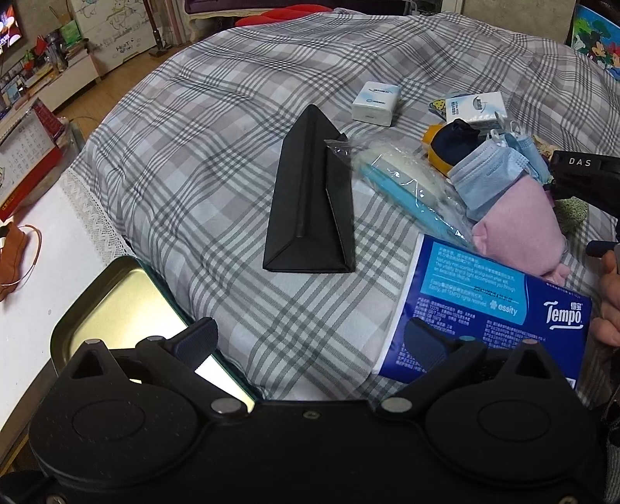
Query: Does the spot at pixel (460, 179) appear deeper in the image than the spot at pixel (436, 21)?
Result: No.
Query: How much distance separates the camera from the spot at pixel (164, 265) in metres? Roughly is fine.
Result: 0.29 m.
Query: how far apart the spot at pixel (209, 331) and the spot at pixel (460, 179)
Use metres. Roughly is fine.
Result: 0.22 m.
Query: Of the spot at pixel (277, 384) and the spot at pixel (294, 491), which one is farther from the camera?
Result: The spot at pixel (277, 384).
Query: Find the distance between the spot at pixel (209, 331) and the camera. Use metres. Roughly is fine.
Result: 0.12 m.
